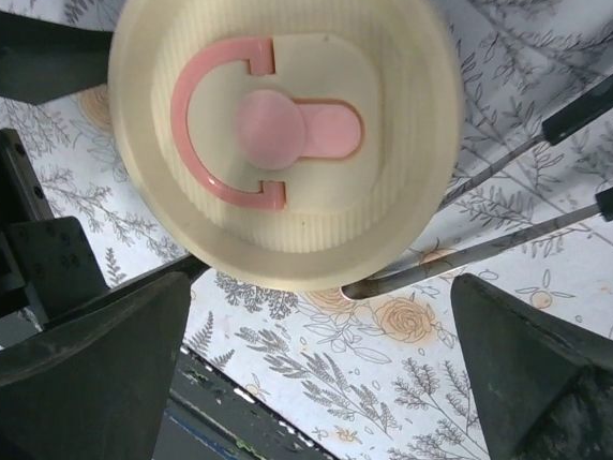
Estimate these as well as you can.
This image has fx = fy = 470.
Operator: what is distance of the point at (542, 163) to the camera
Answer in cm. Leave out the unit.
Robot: 18.2
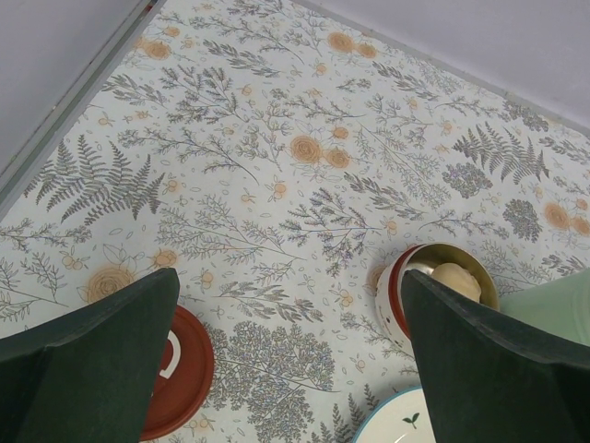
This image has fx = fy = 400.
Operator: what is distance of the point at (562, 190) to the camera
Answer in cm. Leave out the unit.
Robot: 56.2
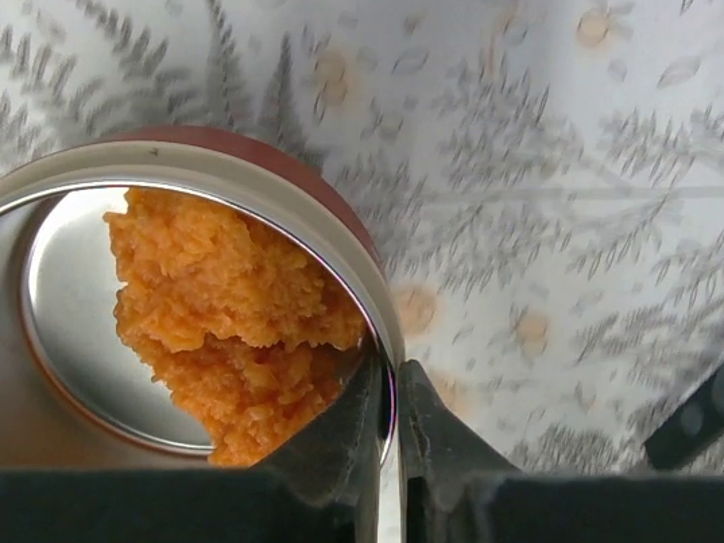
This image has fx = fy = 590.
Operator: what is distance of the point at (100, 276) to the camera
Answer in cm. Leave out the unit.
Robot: 16.2
